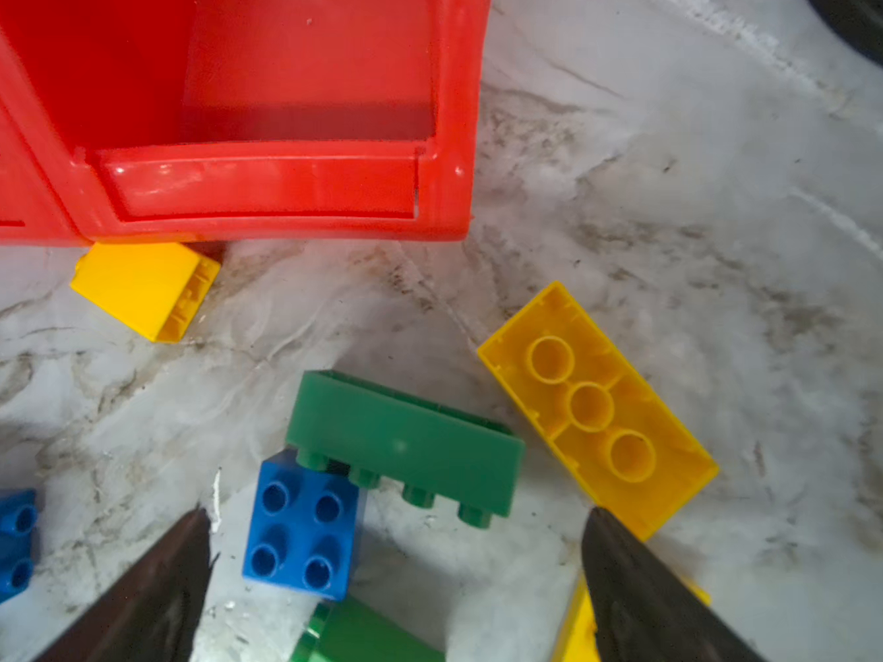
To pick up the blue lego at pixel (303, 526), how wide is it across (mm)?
Approximately 31 mm.
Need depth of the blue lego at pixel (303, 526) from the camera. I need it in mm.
Approximately 131 mm.
